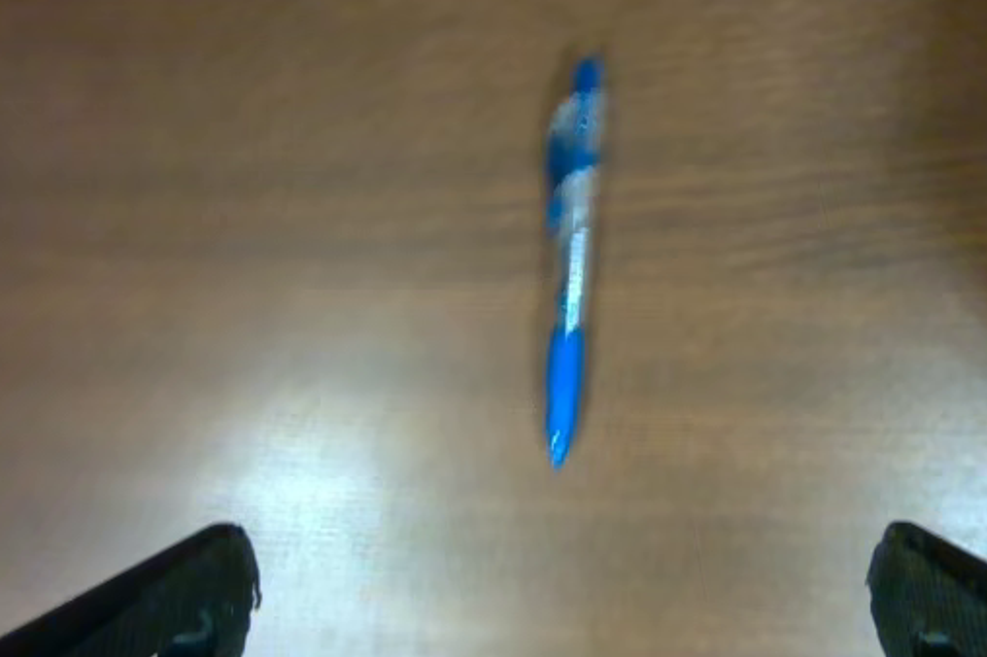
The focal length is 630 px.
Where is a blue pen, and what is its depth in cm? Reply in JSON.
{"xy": [576, 131], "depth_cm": 20.0}
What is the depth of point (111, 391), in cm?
27.3
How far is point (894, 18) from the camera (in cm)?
18.3
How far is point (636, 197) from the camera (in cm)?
21.2
